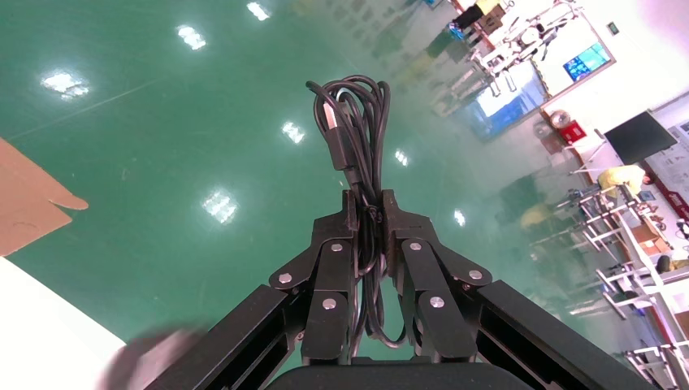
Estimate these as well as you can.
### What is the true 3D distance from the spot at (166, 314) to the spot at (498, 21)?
424.7 cm

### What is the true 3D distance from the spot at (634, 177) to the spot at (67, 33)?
456.1 cm

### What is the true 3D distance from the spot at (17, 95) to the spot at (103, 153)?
12.6 cm

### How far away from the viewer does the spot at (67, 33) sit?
59.3 cm

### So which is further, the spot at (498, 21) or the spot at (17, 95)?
the spot at (498, 21)

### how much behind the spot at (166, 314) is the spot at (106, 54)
14.0 cm

